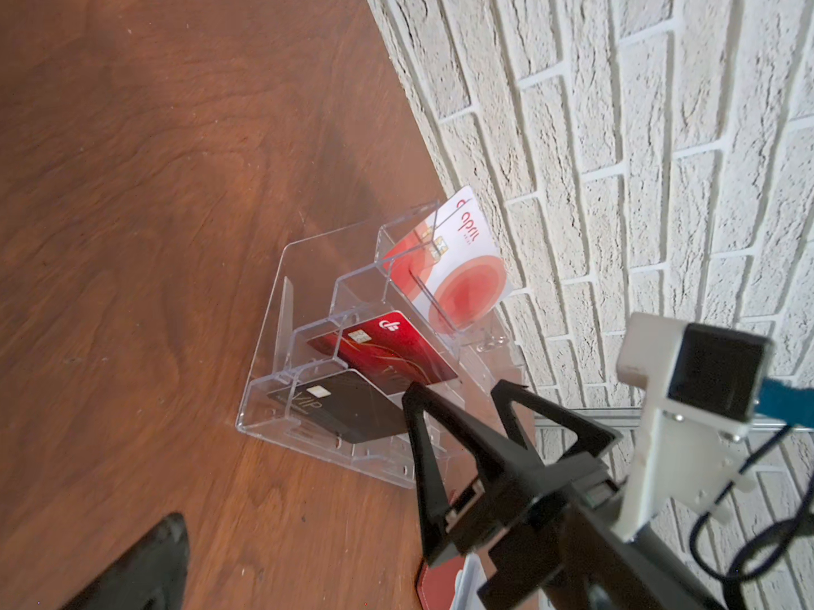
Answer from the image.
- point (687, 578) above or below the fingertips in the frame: Below
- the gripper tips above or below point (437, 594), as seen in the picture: Above
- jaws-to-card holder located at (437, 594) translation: Right 2.2 inches, then down 10.6 inches, then forward 5.2 inches
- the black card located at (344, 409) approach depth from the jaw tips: 4.2 inches
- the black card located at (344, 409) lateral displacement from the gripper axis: Left 0.7 inches
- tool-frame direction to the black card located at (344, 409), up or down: Down
